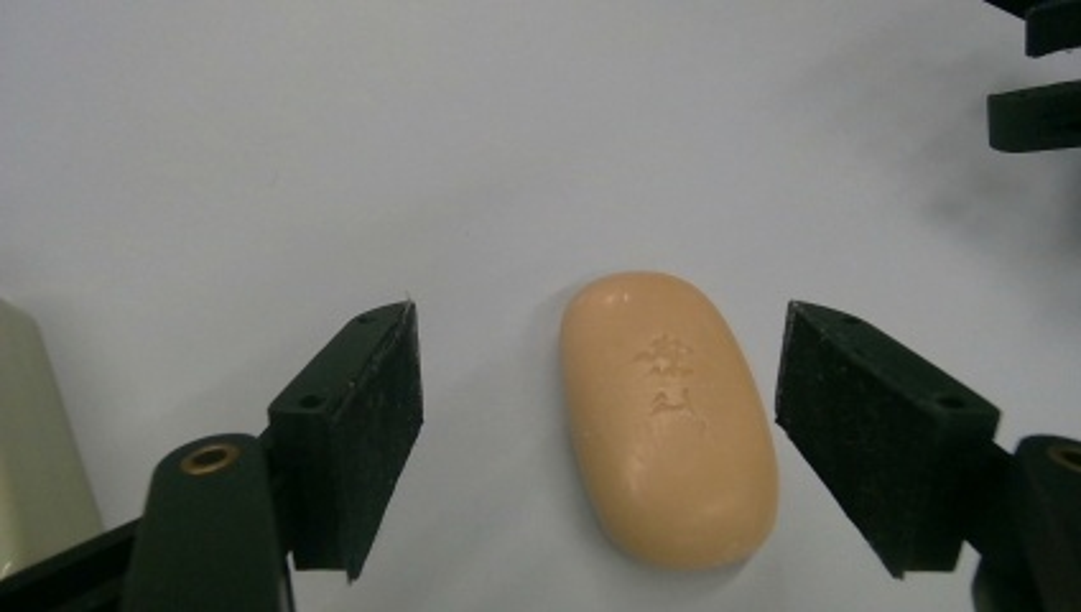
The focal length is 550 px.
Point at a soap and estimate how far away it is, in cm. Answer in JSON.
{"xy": [666, 414], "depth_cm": 14.8}
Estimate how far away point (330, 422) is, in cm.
6.7
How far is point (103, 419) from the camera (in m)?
0.161
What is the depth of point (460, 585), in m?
0.145
